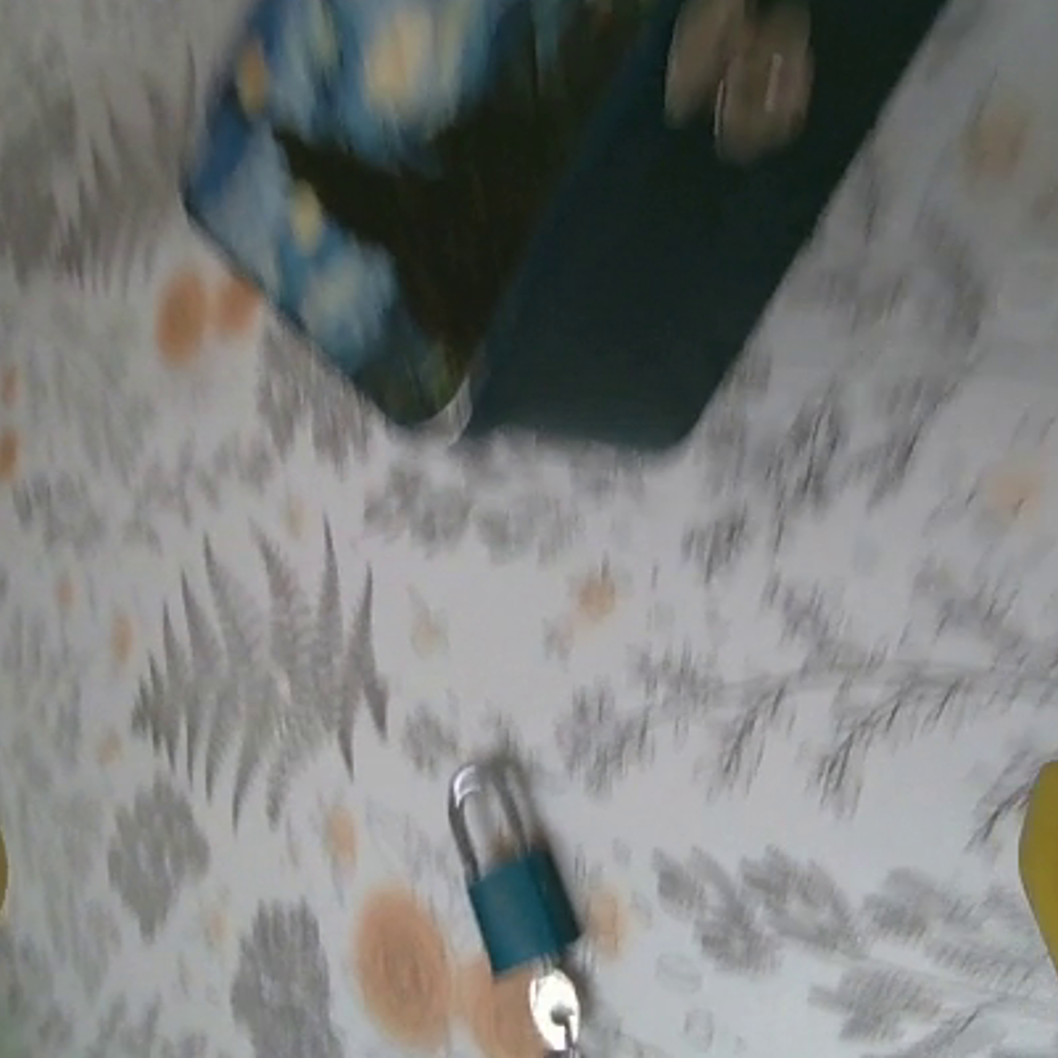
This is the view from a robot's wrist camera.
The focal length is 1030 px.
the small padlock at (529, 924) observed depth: 24.1 centimeters
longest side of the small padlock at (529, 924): 5.1 centimeters
